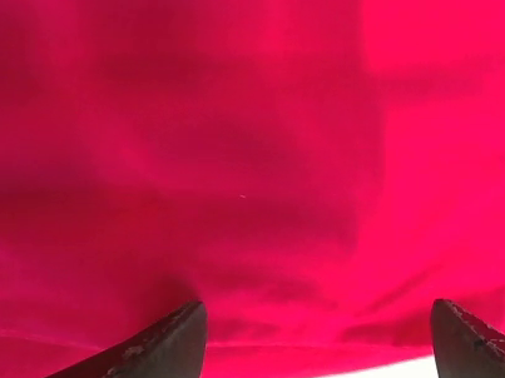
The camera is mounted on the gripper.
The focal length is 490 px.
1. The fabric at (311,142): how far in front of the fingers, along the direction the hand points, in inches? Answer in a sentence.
Depth-wise, along the approach, the fabric at (311,142) lies in front of the fingers by 1.4 inches.
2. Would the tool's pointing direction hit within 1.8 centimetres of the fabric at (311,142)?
No.
